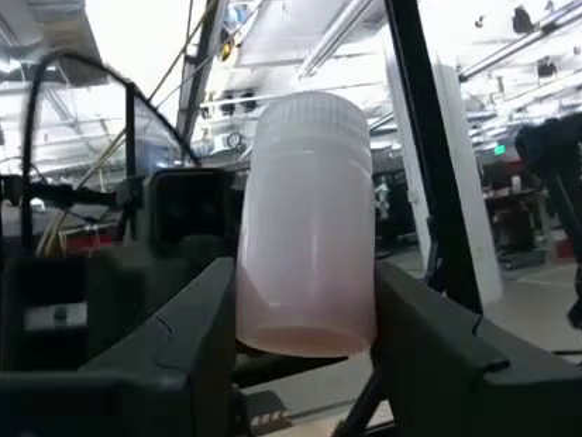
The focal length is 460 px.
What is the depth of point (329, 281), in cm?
9.1
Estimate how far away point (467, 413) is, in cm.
6.2
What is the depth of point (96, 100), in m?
4.161
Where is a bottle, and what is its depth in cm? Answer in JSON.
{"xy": [306, 316], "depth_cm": 8.9}
